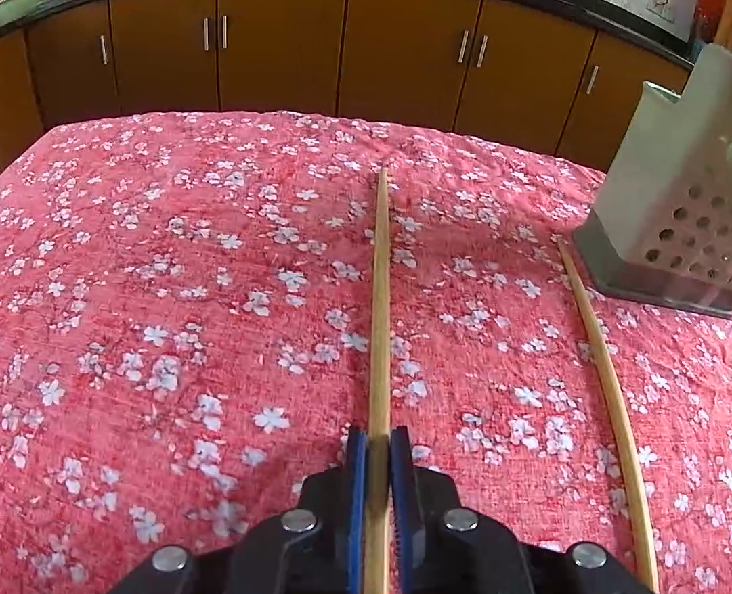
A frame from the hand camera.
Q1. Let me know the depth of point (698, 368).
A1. 7 in.

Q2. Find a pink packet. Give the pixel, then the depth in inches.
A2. I don't see a pink packet.

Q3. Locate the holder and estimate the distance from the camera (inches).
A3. (710, 223), 6 in

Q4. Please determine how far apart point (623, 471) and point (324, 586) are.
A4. 5 in.

